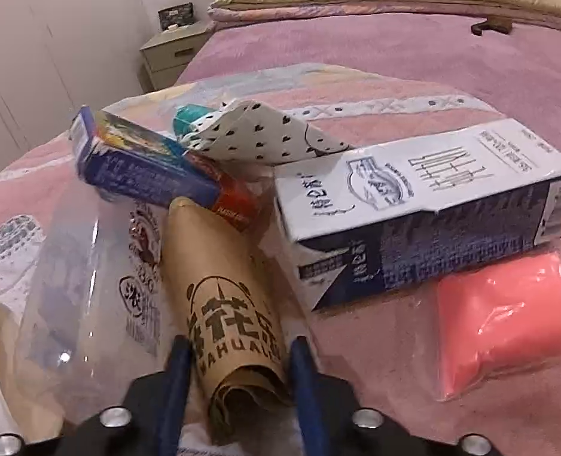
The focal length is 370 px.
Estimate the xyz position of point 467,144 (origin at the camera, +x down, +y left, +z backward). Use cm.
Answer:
(-3.9, -8.5, -14.9)

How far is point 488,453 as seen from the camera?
0.060m

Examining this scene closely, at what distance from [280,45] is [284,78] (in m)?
0.788

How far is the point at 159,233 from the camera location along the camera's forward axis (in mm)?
143

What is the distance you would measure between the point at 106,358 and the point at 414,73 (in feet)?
2.729

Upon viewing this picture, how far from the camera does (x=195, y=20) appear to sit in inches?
77.27

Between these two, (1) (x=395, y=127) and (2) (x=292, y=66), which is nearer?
(1) (x=395, y=127)

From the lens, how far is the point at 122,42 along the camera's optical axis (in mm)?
1686

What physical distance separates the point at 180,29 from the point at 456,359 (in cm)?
221.6

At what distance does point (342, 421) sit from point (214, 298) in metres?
0.053

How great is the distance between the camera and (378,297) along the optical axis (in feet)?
0.480

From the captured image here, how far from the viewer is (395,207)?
0.126m

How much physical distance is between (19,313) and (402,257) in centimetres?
21.0

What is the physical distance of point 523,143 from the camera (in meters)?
0.138

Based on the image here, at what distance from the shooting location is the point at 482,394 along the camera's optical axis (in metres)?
0.110

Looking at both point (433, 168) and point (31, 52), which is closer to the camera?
point (433, 168)

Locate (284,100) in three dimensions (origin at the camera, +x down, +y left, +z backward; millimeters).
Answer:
(-98, -5, -272)

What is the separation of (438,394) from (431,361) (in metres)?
0.013

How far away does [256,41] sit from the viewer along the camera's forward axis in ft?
3.496

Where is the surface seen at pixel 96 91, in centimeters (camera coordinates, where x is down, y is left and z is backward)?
(-65.7, 83.3, -148.1)

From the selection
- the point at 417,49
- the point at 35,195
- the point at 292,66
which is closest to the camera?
the point at 35,195

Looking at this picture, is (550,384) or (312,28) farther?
(312,28)

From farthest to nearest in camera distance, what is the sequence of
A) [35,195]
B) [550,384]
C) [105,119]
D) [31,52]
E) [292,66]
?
[31,52]
[292,66]
[35,195]
[105,119]
[550,384]
